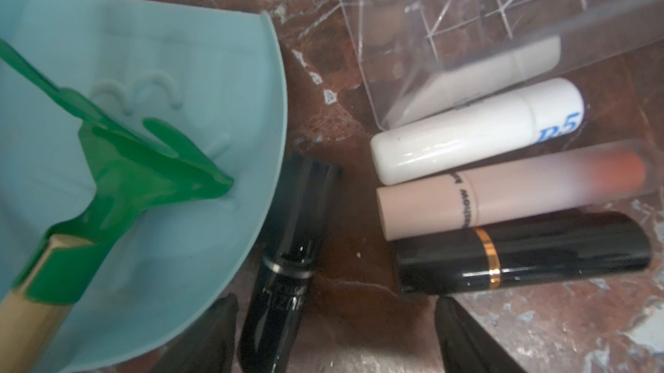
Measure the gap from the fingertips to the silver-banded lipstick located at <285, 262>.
1.0 in
